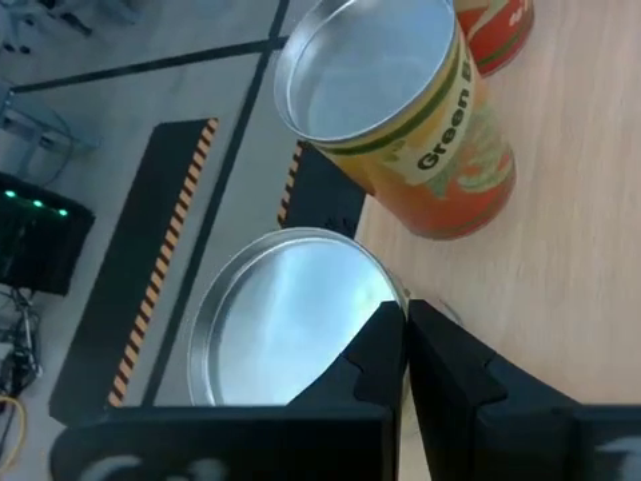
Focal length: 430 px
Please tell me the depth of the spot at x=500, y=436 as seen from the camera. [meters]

It's about 0.050 m away.

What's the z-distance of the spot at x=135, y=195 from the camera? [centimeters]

I'd say 220.4 cm.

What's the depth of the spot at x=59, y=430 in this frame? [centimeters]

I'd say 196.2 cm.

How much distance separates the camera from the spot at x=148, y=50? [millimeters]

Somewhere near 2637 mm.

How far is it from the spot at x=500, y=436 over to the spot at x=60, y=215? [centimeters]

Roughly 264.2 cm in a straight line.

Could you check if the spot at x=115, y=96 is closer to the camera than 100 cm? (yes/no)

no

